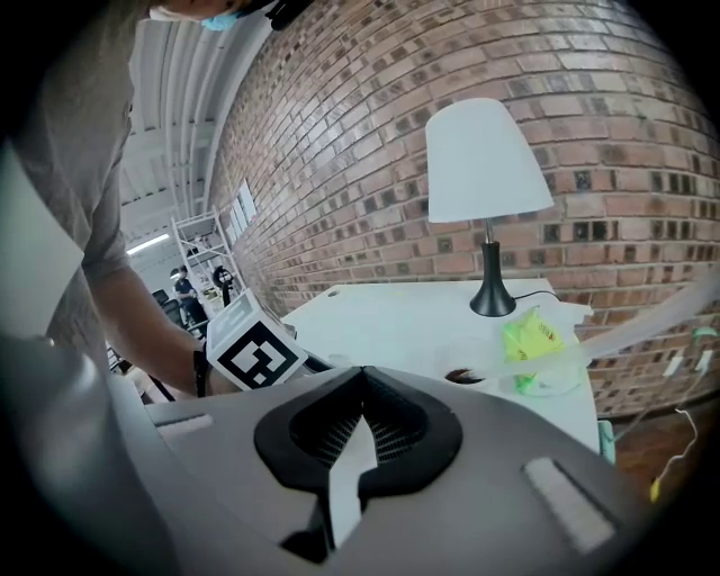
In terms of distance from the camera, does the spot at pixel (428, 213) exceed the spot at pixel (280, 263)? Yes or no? no
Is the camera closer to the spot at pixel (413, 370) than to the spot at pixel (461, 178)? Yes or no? no
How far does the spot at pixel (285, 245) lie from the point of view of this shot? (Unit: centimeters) 99.2
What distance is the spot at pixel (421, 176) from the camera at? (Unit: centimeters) 40.8
